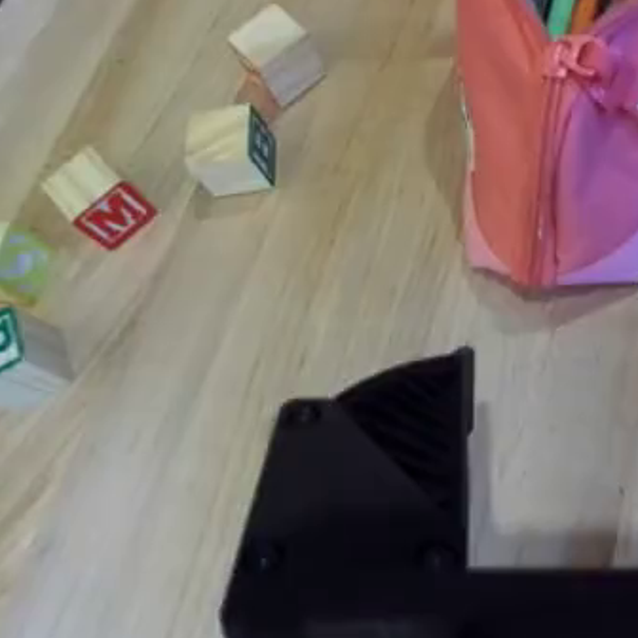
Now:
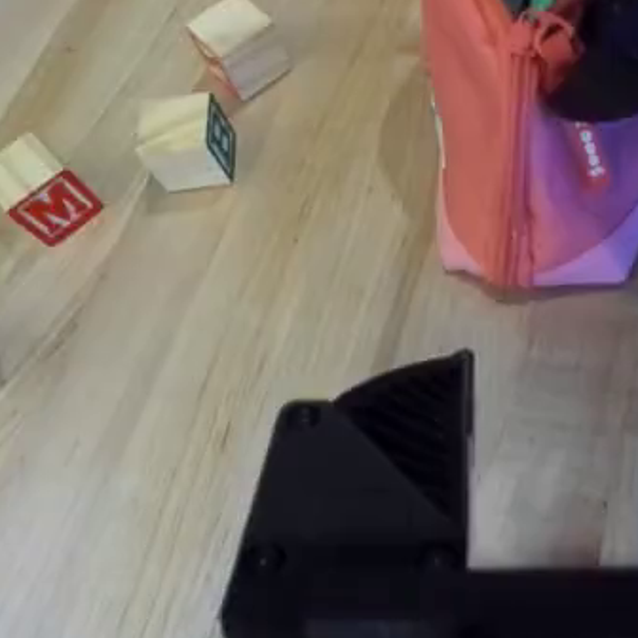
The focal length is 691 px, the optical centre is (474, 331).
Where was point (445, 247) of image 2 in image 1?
[472, 248]
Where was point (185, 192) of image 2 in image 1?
[230, 197]
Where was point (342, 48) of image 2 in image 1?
[374, 53]
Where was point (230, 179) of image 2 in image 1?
[271, 184]
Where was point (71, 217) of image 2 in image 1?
[128, 223]
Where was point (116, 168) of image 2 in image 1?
[167, 174]
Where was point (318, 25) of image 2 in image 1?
[350, 31]
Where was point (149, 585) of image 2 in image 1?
[205, 561]
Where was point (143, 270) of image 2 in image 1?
[193, 272]
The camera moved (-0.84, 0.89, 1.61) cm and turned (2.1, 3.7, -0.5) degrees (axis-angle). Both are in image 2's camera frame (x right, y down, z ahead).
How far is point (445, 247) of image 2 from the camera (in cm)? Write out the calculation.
Match in image 1: (472, 248)
Lens distortion: small
Without the rotation = (472, 248) rotated by (-2.1, -3.7, 0.5) degrees = (428, 273)
Shift in y = 273 − 247 = 26 px
Pixels from centre = 273 − 331 = -58 px
Depth = (focal length × move down − pixels from centre × move ahead) / shift = (691 × 0.89 − (-58) × 1.61) / 26 = (614.99 − (-93.38)) / 26 = 708.37 / 26 = 27.2 cm
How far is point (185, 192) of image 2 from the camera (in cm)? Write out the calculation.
Match in image 1: (230, 197)
Lens distortion: small
Without the rotation = (230, 197) rotated by (-2.1, -3.7, 0.5) degrees = (181, 218)
Shift in y = 218 − 192 = 26 px
Pixels from centre = 218 − 331 = -113 px
Depth = (focal length × move down − pixels from centre × move ahead) / shift = (691 × 0.89 − (-113) × 1.61) / 26 = (614.99 − (-181.93)) / 26 = 796.92 / 26 = 30.7 cm
